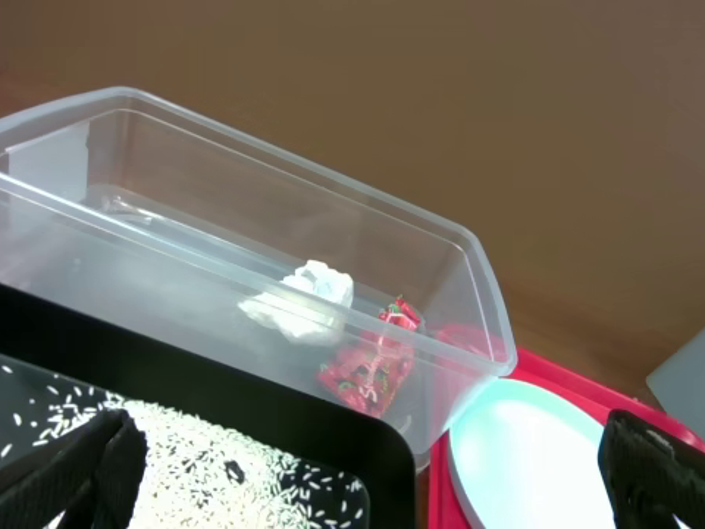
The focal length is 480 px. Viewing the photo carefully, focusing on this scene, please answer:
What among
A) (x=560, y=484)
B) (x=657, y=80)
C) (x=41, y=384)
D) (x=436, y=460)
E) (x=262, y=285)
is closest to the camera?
(x=262, y=285)

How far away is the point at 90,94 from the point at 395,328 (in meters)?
0.27

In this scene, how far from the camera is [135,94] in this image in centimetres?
37.2

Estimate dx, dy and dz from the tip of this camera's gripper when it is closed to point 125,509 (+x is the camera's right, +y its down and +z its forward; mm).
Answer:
(-46, 12, -4)

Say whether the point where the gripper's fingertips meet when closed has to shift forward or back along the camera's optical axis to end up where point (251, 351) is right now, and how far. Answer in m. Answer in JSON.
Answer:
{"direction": "forward", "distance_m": 0.174}

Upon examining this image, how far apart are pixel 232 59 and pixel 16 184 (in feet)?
1.22

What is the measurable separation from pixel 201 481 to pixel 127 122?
277 millimetres

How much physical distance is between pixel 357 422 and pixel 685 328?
612 mm

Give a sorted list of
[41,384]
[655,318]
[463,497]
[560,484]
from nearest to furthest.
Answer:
[41,384] → [463,497] → [560,484] → [655,318]

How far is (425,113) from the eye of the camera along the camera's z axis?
55.1 cm

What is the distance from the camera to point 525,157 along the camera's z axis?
565 mm

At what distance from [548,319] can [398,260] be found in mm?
265

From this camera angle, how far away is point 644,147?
0.55 m

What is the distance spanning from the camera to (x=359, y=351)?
259 millimetres

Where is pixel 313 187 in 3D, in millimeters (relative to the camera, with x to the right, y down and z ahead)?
(-32, -65, 402)

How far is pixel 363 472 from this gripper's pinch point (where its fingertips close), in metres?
0.21

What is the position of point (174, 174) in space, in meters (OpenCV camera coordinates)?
(-0.149, -0.076, 0.405)

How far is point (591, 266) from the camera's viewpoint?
625mm

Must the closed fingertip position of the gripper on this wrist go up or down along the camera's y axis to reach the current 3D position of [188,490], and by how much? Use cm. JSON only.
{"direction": "down", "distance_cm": 8.0}

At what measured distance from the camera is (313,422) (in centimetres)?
27.6

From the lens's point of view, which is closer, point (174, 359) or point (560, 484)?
point (174, 359)

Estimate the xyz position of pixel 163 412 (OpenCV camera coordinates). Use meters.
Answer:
(-0.107, 0.084, 0.275)

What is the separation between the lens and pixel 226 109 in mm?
569

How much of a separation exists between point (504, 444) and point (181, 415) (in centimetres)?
23.3

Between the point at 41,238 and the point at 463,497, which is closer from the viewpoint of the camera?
the point at 41,238

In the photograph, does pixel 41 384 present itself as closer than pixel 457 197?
Yes

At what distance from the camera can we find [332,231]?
421mm
